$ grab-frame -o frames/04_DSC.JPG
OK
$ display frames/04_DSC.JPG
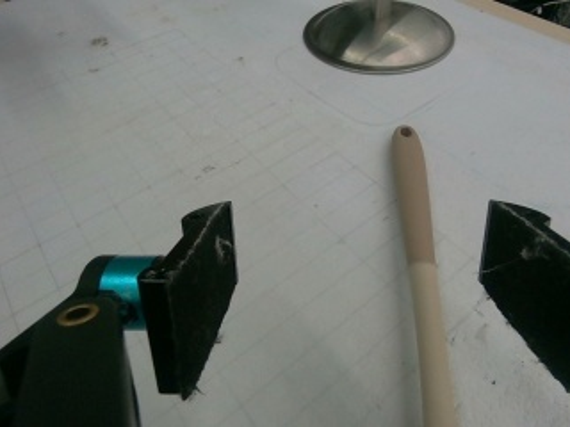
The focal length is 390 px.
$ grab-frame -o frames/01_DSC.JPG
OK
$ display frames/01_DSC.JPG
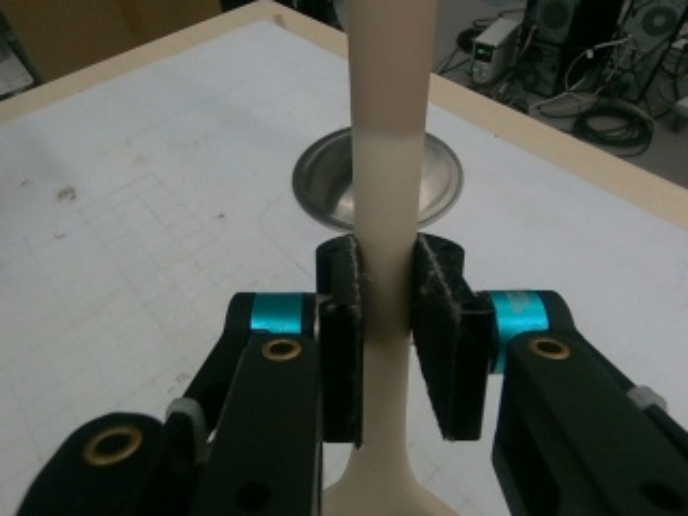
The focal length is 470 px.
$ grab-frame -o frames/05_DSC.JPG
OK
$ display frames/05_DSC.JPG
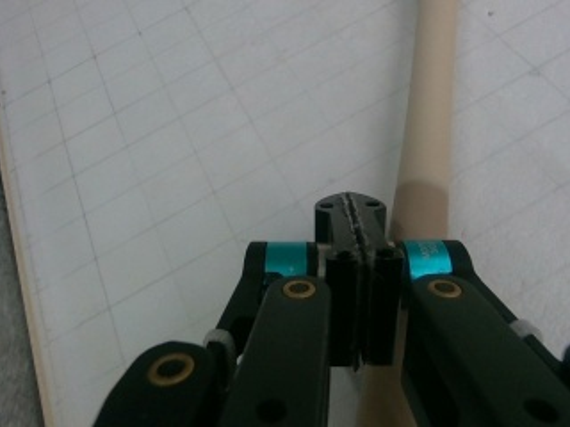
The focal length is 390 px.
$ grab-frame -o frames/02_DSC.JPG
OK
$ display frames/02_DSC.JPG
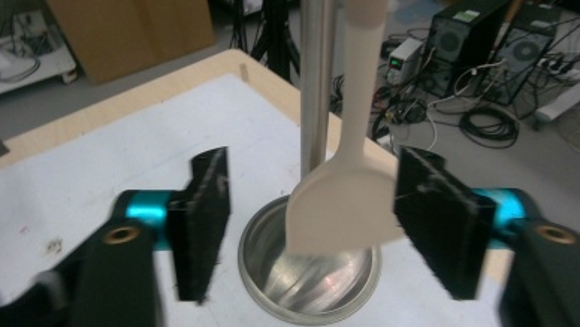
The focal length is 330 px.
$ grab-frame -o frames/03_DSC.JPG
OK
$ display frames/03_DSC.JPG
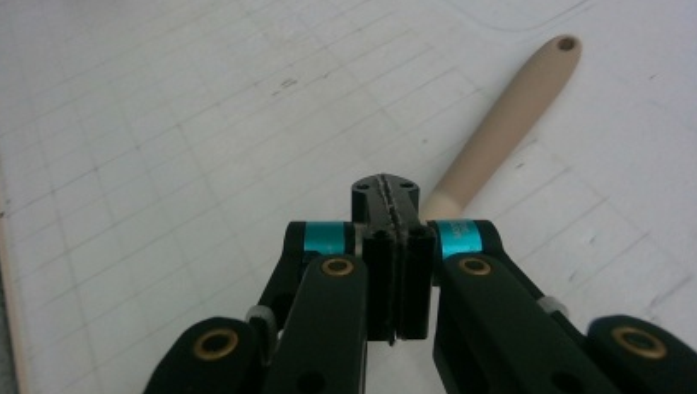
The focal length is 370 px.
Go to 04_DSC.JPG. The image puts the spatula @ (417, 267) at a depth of 0.198m.
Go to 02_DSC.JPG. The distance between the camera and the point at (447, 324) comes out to 0.292m.
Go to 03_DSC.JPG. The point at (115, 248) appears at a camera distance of 0.170m.
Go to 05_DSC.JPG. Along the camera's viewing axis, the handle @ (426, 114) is 0.126m out.
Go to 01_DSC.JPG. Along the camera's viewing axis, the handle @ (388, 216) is 0.096m out.
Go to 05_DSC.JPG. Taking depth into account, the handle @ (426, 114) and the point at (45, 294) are 0.145m apart.
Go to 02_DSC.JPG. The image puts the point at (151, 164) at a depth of 0.435m.
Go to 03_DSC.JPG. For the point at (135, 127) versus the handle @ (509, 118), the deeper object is the point at (135, 127).
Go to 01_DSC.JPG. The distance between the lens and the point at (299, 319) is 0.083m.
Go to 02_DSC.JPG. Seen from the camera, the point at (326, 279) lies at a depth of 0.315m.
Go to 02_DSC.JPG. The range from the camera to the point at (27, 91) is 1.697m.
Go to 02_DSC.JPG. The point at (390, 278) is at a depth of 0.321m.
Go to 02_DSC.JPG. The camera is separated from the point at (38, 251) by 0.350m.
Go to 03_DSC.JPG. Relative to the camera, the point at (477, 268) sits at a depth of 0.068m.
